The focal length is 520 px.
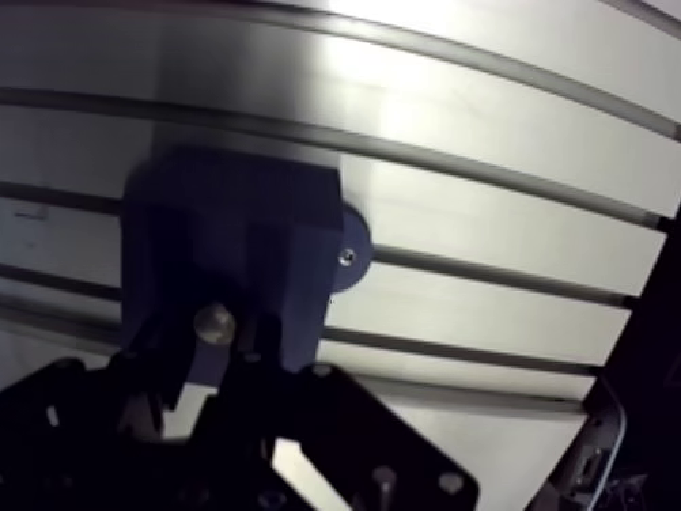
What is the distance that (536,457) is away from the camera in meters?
0.303

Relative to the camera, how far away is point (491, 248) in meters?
0.249

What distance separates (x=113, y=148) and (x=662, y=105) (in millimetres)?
265

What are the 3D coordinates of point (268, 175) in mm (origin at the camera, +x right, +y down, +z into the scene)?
(-28, -31, 202)

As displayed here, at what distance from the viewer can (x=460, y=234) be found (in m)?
0.245

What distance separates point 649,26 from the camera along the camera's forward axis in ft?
0.650

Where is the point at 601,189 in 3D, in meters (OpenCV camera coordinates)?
(0.130, -0.033, 0.235)

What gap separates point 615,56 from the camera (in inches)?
8.09

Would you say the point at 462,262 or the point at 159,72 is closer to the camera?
the point at 159,72

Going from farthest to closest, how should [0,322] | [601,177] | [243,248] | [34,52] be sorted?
1. [0,322]
2. [601,177]
3. [34,52]
4. [243,248]

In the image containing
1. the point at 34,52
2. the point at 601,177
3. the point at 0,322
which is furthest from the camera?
the point at 0,322

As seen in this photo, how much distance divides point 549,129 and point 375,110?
0.268 ft

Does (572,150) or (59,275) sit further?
(59,275)

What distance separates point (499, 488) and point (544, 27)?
283mm

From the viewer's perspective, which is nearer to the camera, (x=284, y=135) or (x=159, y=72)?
(x=159, y=72)

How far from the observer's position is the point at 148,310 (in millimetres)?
172

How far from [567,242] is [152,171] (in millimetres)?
198

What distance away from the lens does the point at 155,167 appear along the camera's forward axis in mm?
187

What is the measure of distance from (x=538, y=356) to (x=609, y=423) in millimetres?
85

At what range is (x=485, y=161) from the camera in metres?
0.228

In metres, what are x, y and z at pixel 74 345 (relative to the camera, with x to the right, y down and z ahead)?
(-0.146, 0.049, 0.256)

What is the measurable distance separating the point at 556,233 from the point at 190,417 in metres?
0.224

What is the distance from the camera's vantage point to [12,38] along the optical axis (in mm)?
192
